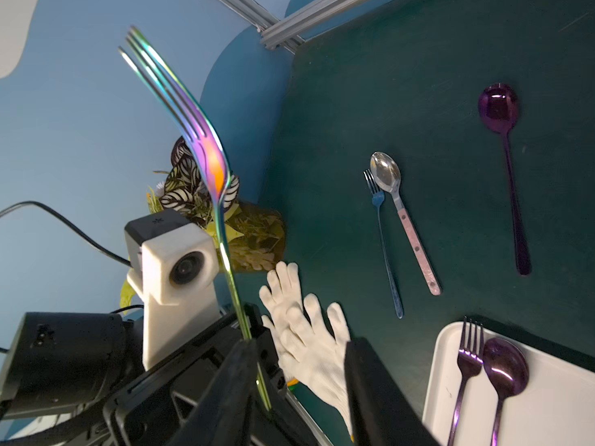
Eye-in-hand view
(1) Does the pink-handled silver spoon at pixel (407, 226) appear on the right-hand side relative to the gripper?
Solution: yes
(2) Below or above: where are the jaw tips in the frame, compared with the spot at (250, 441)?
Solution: above
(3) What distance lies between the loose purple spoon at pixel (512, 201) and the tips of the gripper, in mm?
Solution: about 330 millimeters
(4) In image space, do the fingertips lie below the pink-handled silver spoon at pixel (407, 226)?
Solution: yes
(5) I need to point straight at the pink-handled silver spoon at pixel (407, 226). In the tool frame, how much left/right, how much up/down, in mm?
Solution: 154 millimeters right and 110 millimeters down
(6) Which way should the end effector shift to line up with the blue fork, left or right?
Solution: right
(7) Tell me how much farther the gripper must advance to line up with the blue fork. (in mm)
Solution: about 295 millimeters
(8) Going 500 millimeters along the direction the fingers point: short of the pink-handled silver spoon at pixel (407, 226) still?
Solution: no
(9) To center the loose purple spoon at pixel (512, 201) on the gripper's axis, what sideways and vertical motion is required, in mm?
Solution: 241 millimeters right and 46 millimeters down
